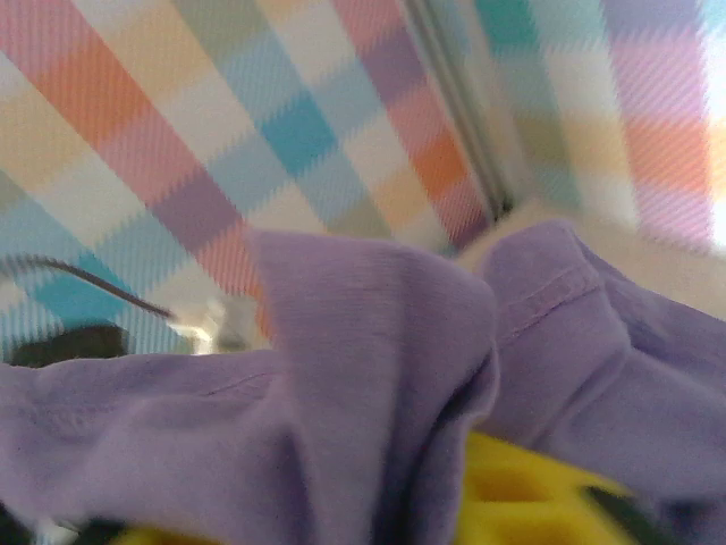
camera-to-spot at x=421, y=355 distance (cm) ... 7.8
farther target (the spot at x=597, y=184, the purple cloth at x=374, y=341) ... spot at x=597, y=184
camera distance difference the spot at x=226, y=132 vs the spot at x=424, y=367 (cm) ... 49.0
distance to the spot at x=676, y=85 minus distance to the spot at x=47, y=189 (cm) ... -8.3
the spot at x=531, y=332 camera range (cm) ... 11.1
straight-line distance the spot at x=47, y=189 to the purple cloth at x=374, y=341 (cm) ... 56.9
